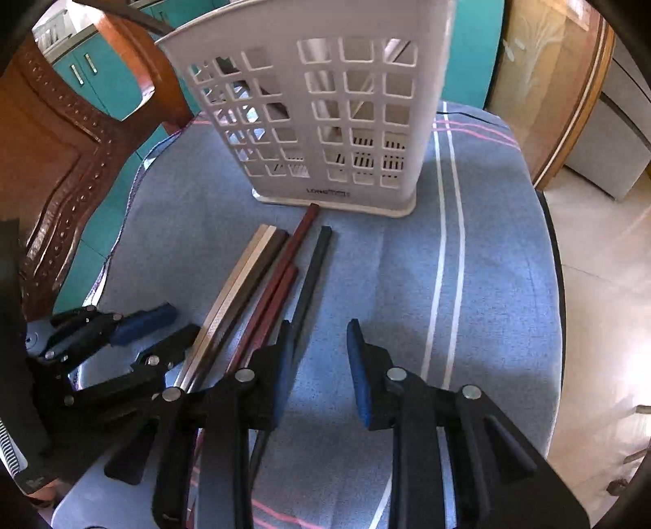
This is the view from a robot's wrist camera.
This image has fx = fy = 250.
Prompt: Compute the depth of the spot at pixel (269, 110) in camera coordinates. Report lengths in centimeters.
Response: 11.8 centimeters or so.

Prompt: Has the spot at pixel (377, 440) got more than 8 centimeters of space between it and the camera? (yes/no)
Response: yes

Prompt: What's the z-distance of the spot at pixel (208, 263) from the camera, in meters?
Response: Looks like 0.182 meters.

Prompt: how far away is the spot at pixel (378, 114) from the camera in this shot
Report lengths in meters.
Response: About 0.105 meters.

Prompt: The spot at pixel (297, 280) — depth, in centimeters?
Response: The spot at pixel (297, 280) sits about 16.8 centimeters away.

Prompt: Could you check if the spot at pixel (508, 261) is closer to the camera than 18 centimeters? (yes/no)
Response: yes

